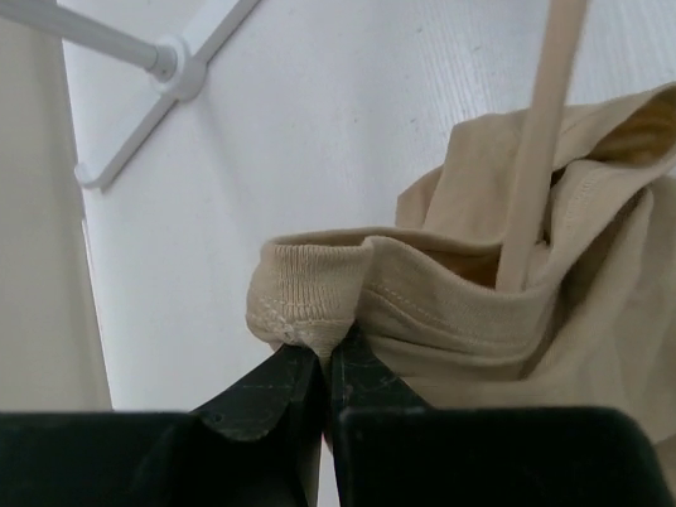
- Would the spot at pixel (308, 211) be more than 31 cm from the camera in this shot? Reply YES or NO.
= YES
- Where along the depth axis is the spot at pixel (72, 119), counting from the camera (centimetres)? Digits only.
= 63.8
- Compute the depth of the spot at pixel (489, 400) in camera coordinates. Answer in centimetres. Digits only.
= 15.4
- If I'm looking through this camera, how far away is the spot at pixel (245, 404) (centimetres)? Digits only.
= 8.1
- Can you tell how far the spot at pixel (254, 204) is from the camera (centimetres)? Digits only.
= 46.5
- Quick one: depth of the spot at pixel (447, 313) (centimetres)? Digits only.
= 14.4
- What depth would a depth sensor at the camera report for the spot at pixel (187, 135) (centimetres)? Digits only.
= 51.4
